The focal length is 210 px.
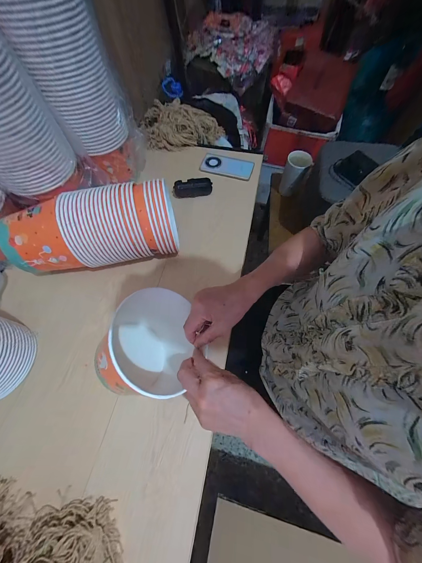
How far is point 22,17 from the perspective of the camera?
1.016ft

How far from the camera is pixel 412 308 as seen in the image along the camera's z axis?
0.656 feet

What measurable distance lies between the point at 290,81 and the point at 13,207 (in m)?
1.575

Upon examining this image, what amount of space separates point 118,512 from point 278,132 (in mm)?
1409

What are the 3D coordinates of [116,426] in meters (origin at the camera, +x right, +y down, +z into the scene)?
(-0.219, 0.335, 0.481)

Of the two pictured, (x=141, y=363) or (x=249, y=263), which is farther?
(x=249, y=263)

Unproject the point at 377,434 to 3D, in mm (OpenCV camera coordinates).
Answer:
(161, 147, 201)

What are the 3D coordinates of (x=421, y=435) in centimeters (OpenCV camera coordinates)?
(17.6, 12.9, 17.4)

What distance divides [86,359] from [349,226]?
0.563 m

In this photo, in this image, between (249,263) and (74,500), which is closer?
(74,500)

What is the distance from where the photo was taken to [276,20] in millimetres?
1486

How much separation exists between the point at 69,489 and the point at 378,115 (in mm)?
1974

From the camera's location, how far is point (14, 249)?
41.5 cm

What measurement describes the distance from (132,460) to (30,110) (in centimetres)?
70.8

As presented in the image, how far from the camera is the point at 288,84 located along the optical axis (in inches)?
48.68

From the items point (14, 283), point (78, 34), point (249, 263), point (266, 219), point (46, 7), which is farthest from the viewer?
point (249, 263)

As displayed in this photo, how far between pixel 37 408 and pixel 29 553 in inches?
9.16

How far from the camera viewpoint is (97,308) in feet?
1.575

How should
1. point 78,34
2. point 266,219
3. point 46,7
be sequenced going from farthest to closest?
point 266,219 > point 78,34 > point 46,7

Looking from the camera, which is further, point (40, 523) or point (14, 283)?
point (14, 283)

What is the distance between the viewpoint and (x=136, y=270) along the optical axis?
0.515 meters

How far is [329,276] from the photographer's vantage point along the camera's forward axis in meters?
0.301

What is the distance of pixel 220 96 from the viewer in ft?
3.302
